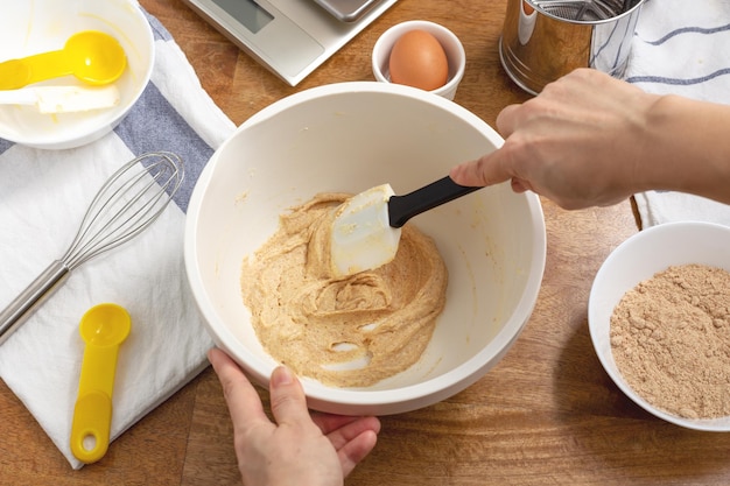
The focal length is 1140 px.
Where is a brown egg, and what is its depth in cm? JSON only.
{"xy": [419, 61], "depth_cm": 90.5}
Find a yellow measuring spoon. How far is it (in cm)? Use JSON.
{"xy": [97, 380], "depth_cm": 84.1}
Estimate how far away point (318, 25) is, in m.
0.970
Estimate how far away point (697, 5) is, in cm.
98.2
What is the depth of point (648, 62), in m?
0.960
